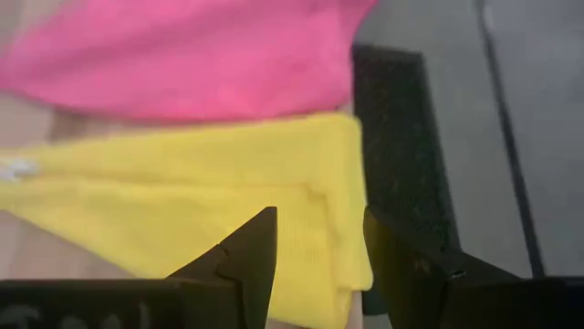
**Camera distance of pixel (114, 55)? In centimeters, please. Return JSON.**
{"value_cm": 25.8}

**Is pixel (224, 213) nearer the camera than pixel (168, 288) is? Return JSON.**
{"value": false}

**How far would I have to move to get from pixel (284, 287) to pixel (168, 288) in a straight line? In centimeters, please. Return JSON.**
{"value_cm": 21.2}

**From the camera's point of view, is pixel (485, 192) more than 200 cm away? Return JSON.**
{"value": false}

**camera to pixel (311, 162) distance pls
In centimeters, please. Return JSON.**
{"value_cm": 26.9}

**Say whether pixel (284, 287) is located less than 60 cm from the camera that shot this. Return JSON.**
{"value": true}

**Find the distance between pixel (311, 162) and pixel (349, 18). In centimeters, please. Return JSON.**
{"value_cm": 18.1}

